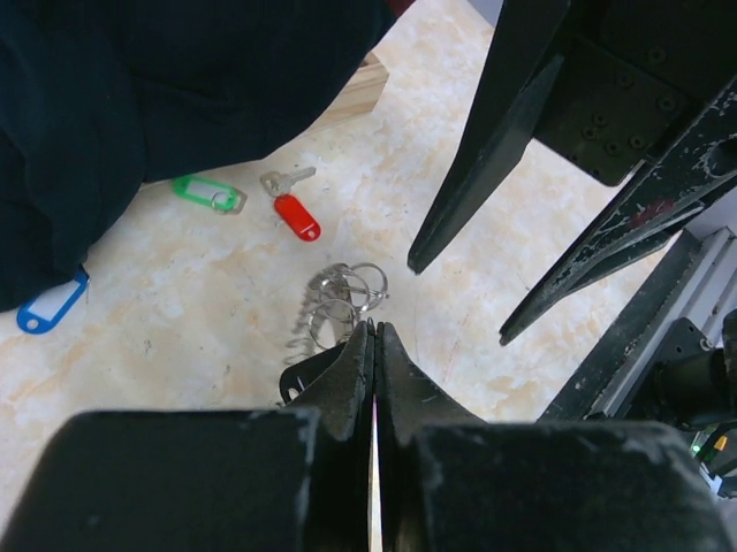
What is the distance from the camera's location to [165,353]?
30.1 cm

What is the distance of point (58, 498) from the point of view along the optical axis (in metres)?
0.030

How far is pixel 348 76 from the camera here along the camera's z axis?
0.953 feet

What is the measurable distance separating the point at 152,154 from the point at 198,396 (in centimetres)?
16.3

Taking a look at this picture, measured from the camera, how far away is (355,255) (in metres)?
0.386

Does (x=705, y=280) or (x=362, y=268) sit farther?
(x=705, y=280)

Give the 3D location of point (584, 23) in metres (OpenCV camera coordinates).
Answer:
(0.064, -0.077, 0.135)

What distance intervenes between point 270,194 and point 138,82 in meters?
0.125

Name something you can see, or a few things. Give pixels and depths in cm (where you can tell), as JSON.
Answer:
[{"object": "blue tag", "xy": [48, 306], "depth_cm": 28.5}, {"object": "green tag", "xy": [207, 192], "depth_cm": 35.8}, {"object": "red-tagged key", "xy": [297, 217], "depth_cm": 37.7}, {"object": "keyring", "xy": [342, 301]}]

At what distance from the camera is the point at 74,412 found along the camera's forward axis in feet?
0.883

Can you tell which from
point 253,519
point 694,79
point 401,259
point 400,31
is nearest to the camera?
point 253,519

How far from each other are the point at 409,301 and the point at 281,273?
0.110 meters

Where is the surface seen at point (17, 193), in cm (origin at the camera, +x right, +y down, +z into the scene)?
(-20.6, -4.8, 25.7)

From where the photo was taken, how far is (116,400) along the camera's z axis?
280 millimetres

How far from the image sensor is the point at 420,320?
1.255ft

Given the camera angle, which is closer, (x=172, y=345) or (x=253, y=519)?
(x=253, y=519)

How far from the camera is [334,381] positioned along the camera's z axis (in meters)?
0.095
